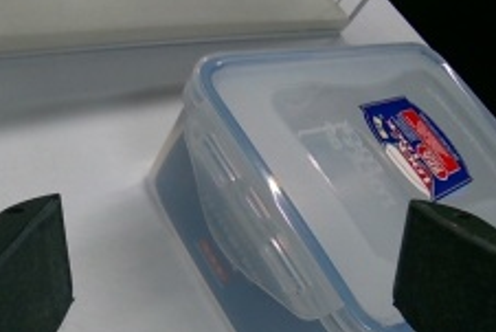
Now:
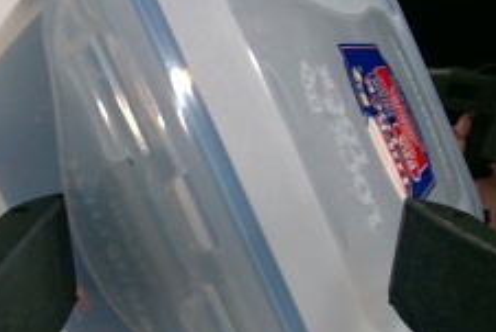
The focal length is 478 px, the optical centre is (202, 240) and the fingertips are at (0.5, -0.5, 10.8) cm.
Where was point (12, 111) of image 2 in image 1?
[176, 181]
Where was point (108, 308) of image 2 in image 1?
[237, 271]
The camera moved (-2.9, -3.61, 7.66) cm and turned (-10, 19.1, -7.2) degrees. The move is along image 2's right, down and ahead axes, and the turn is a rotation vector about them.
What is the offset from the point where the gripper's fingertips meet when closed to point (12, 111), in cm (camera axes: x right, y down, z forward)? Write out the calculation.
Match in image 1: (176, 181)
Lens distortion: small
With the camera's turn undone = (176, 181) rotated by (10, -19.1, 7.2) degrees = (17, 71)
Parallax in y = 71 − 111 = -40 px
Pixels from centre = 71 − 240 = -169 px
Depth = (focal length × move down − pixels from centre × move ahead) ÷ parallax = (478 × (-3.61) − (-169) × 7.66) ÷ (-40) = (-1725.58 − (-1294.54)) ÷ (-40) = -431.04 ÷ (-40) = 10.8 cm
Right of the camera = (x − centre x) × depth ÷ focal length = (12 − 202) × 10.8 ÷ 478 = -4.3 cm
Down from the camera = (y − centre y) × depth ÷ focal length = (111 − 240) × 10.8 ÷ 478 = -2.9 cm
From the fingertips = (right, down, depth) − fingertips = (-4.3, -2.9, 10.8) − (0.5, -0.5, 10.8) = (-4.8, -2.4, 0.0) cm
Would the fingertips close on that exact spot? no
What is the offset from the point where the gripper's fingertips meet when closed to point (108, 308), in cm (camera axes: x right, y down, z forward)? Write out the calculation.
Match in image 1: (237, 271)
Lens distortion: small
With the camera's turn undone = (237, 271) rotated by (10, -19.1, 7.2) degrees = (76, 180)
Parallax in y = 180 − 308 = -128 px
Pixels from centre = 180 − 240 = -60 px
Depth = (focal length × move down − pixels from centre × move ahead) ÷ parallax = (478 × (-3.61) − (-60) × 7.66) ÷ (-128) = (-1725.58 − (-459.6)) ÷ (-128) = -1265.98 ÷ (-128) = 9.9 cm
Right of the camera = (x − centre x) × depth ÷ focal length = (108 − 202) × 9.9 ÷ 478 = -1.9 cm
Down from the camera = (y − centre y) × depth ÷ focal length = (308 − 240) × 9.9 ÷ 478 = 1.4 cm
From the fingertips = (right, down, depth) − fingertips = (-1.9, 1.4, 9.9) − (0.5, -0.5, 10.8) = (-2.4, 1.9, -0.9) cm
Would the fingertips close on that exact spot? maybe
